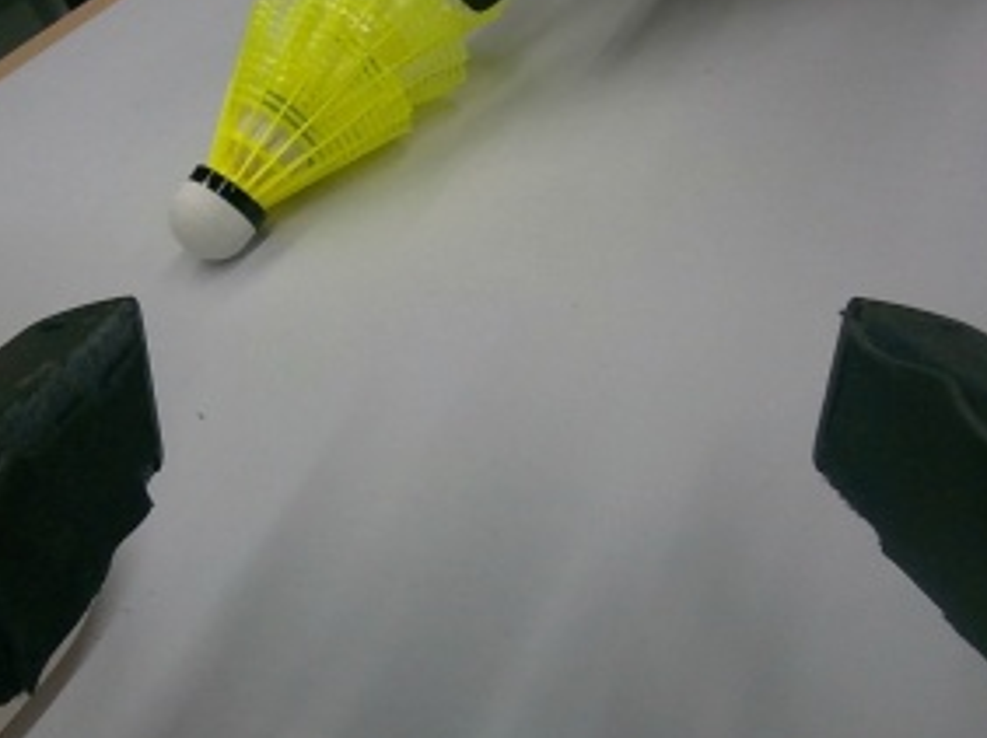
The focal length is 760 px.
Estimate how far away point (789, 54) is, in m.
0.255
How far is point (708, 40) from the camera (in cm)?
27.4
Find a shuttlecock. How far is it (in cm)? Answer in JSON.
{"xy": [355, 57], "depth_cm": 24.3}
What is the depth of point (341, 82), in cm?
24.3
